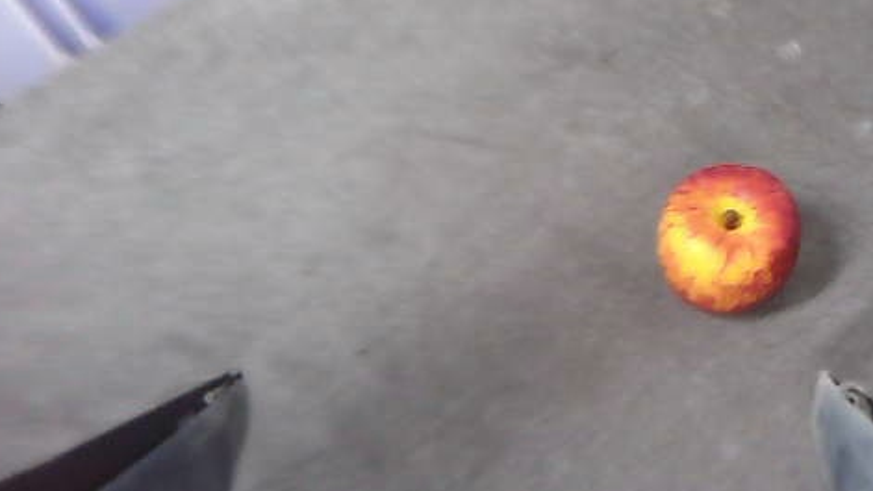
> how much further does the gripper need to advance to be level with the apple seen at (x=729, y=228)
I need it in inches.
10.0 inches.
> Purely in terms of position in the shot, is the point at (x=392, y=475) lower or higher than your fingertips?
The point at (x=392, y=475) is lower in the shot.
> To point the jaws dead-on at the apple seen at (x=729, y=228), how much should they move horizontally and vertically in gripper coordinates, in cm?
Move 8.6 centimeters to the right and 6.8 centimeters down.
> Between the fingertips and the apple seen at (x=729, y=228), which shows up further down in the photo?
In the photo, the fingertips appear further down.
